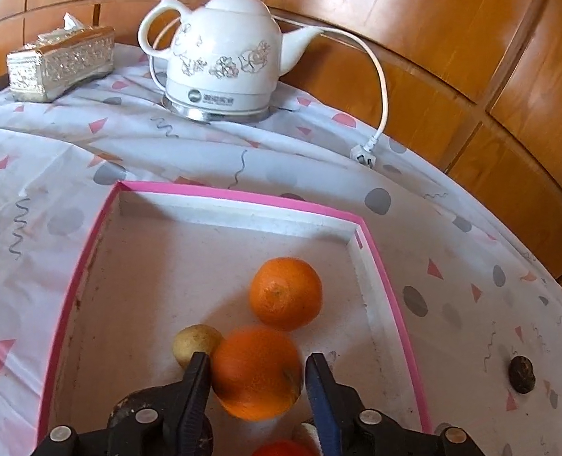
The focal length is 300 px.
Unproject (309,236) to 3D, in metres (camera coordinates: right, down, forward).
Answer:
(0.022, 0.006, 0.229)

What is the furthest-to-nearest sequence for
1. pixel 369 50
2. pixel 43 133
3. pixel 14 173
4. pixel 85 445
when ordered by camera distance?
pixel 369 50, pixel 43 133, pixel 14 173, pixel 85 445

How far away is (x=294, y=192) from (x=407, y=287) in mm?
133

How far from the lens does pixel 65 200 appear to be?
190mm

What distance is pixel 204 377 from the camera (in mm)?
91

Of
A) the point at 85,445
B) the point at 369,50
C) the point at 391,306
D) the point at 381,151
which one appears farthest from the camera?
the point at 381,151

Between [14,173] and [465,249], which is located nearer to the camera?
[14,173]

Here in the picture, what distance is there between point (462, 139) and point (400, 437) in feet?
1.55

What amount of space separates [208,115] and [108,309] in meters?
0.27

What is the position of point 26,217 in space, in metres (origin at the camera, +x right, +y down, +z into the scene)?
(-0.197, -0.020, 0.167)

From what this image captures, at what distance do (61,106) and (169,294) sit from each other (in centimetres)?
34.1

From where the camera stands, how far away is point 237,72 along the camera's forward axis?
0.31 m

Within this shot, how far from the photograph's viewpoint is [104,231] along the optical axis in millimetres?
156

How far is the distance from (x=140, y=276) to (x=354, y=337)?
0.14 m

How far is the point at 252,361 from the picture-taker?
94mm

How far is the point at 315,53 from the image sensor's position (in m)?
0.40

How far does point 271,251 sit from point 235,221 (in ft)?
0.11

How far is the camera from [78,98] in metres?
0.33

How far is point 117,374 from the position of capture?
11.6cm

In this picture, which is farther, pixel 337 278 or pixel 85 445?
pixel 337 278

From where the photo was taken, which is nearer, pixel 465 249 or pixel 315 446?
pixel 315 446

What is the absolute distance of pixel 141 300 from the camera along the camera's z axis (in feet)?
0.49

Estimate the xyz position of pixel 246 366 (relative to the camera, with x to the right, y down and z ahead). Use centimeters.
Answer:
(-1.1, 4.7, 9.3)
